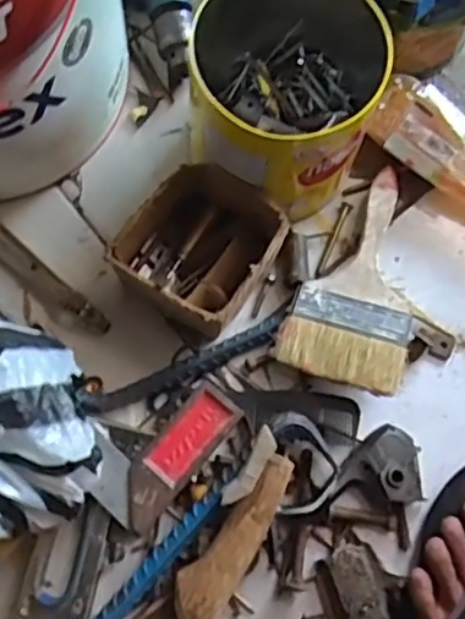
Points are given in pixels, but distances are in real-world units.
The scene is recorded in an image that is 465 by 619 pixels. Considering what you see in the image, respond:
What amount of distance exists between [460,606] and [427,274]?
256 millimetres

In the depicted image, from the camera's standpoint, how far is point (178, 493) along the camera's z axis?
56.1cm

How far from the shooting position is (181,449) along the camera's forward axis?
563 millimetres

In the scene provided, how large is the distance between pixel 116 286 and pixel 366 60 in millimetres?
294

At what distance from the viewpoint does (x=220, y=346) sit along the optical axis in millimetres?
596

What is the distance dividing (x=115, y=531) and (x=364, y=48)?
1.462 ft

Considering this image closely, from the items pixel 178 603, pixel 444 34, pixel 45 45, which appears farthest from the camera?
pixel 444 34

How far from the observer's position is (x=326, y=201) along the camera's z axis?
2.120 feet

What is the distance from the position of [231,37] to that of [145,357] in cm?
28.8

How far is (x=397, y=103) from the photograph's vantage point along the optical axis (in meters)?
0.60

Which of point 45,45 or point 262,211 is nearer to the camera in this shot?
point 45,45

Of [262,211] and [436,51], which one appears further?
[436,51]

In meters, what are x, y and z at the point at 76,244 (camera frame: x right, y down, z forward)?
(-0.141, -0.059, 0.637)

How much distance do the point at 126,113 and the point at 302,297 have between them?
0.24 metres

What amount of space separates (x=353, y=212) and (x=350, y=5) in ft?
0.58

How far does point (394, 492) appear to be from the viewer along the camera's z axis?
56.2cm

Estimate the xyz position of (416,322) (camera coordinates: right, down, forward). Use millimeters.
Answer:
(155, 10, 613)

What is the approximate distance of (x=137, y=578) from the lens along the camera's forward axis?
53.9 cm

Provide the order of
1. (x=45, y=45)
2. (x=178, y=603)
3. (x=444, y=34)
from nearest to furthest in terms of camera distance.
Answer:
(x=45, y=45) < (x=178, y=603) < (x=444, y=34)

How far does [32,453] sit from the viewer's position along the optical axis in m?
0.48

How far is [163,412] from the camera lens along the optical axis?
23.34 inches

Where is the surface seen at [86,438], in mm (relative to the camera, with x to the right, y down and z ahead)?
(-103, 90, 507)
